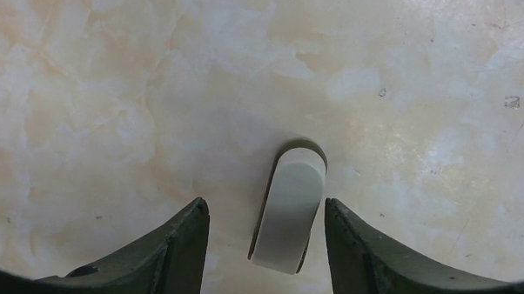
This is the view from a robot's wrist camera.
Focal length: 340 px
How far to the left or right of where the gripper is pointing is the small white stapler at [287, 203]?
Right: 0.4 inches
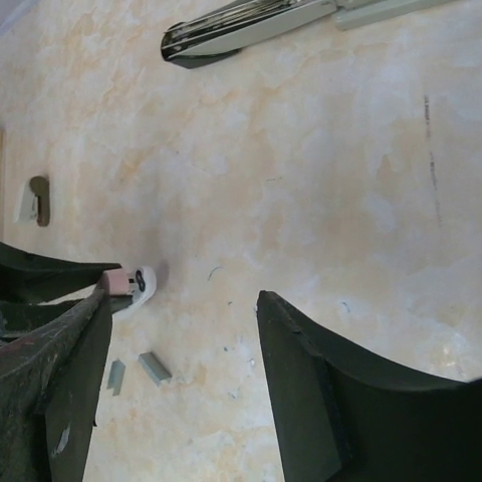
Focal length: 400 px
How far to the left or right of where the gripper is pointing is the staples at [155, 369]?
Left: 1.3 inches
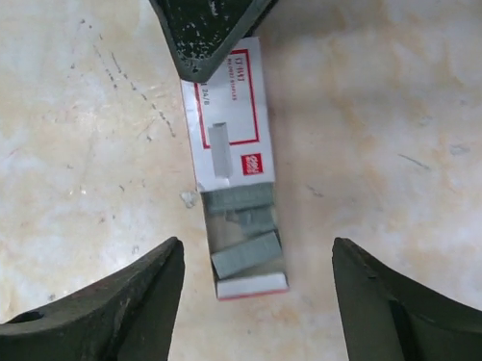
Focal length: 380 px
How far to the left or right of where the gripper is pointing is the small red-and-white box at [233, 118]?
Left: 0.5 inches
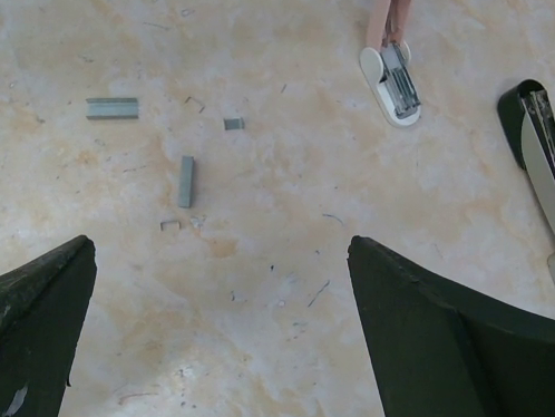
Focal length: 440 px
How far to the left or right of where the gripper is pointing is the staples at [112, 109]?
Left: 3.3 inches
